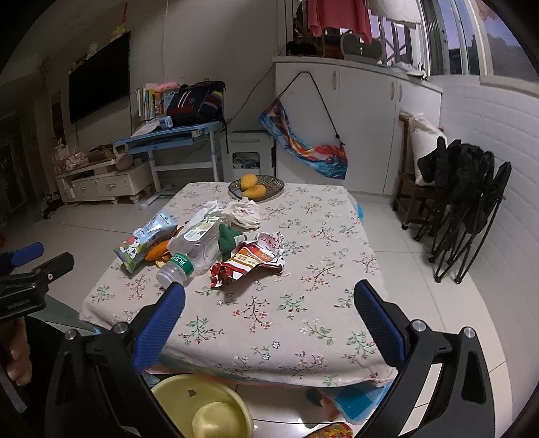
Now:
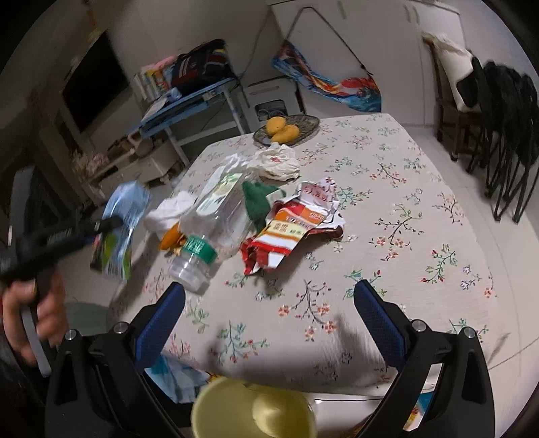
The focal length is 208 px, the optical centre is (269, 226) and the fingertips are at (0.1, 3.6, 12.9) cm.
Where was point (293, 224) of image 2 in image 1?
[250, 257]
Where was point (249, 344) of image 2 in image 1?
[210, 331]
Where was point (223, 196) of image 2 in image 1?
[204, 231]
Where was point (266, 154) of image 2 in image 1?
[238, 206]
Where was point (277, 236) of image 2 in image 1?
[239, 262]
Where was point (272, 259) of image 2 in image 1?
[235, 274]
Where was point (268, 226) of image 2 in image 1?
[233, 256]
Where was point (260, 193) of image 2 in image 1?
[230, 234]
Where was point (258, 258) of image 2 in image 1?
[225, 274]
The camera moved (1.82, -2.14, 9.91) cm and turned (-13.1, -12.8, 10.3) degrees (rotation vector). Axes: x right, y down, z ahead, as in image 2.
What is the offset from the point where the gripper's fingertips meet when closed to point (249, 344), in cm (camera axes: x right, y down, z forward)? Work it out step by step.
In image 1: (210, 331)
Lens distortion: large, but it has little effect on this depth
Without the rotation = (210, 331) rotated by (13.1, 12.8, -10.3) degrees = (274, 279)
Disparity in y = 279 - 344 = -65 px
Pixels from centre = 279 - 226 = 53 px
Depth = (focal length * move down - pixels from centre * move ahead) / disparity = (208 * (-2.14) - 53 * 9.91) / (-65) = (-445.12 - 525.23) / (-65) = -970.35 / (-65) = 14.9 cm
Right of the camera ≈ -1.6 cm
Down from the camera ≈ 9.6 cm
From the fingertips = (right, down, depth) - fingertips = (-1.6, 9.6, 14.9) - (0.1, 3.6, 12.9) = (-1.7, 6.0, 2.0) cm
Between the fingers? no
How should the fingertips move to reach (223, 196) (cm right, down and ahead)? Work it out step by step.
In image 1: (204, 231)
Lens distortion: too large to triangulate
Estimated depth ≈ 23.1 cm
Right of the camera = (x - centre x) * depth / focal length = (223 - 269) * 23.1 / 208 = -5.1 cm
Down from the camera = (y - centre y) * depth / focal length = (196 - 226) * 23.1 / 208 = -3.3 cm
From the fingertips = (right, down, depth) - fingertips = (-5.1, -3.3, 23.1) - (0.1, 3.6, 12.9) = (-5.2, -6.9, 10.2) cm
Between the fingers? no
